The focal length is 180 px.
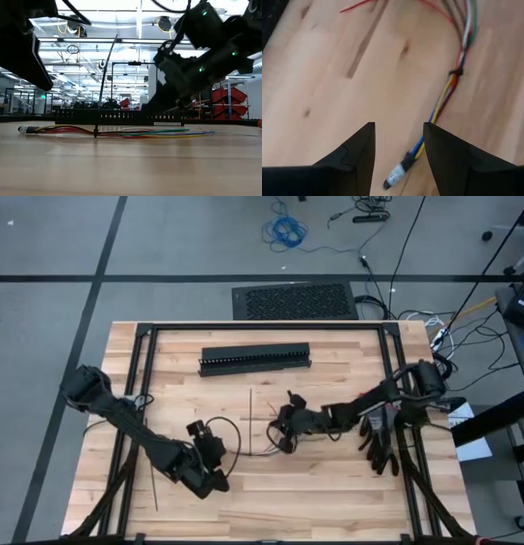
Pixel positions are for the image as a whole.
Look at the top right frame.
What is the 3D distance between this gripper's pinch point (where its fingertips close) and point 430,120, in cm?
7.5

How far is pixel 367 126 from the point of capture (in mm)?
94

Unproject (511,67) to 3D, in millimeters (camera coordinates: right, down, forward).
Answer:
(117, -30, 178)

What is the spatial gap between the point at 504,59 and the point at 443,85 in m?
0.066

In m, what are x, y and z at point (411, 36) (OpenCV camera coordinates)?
(0.023, -0.075, 0.218)

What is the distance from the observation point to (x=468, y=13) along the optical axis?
0.211 meters

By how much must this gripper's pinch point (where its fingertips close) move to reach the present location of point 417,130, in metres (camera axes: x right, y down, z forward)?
(0.019, 0.012, 0.068)

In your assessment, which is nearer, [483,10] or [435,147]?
[435,147]

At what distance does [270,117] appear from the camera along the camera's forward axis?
226 mm

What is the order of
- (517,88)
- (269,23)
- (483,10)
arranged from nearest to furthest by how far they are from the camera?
(517,88), (483,10), (269,23)

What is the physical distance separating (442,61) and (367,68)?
8.8 cm

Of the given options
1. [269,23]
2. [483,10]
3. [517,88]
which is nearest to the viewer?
[517,88]

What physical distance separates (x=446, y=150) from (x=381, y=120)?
12.0 cm

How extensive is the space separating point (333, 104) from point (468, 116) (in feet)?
0.492

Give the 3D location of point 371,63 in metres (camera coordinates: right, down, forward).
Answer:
(-0.028, -0.043, 0.218)

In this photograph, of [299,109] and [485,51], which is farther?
[299,109]

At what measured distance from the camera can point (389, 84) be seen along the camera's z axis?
0.203 m

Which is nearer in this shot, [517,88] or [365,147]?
[365,147]

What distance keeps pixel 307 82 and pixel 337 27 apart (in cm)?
9.1

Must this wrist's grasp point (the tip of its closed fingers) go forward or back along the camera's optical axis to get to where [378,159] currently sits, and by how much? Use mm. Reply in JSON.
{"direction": "forward", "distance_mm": 67}

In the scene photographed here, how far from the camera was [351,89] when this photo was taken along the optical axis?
0.695 feet

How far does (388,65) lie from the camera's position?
21.1 centimetres

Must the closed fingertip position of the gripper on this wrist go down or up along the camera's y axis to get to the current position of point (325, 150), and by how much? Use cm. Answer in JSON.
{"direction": "down", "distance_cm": 3.8}

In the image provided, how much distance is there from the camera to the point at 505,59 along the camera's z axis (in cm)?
18.2

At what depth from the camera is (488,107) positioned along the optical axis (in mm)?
170

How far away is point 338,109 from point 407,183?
111mm

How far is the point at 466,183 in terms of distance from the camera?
62 millimetres
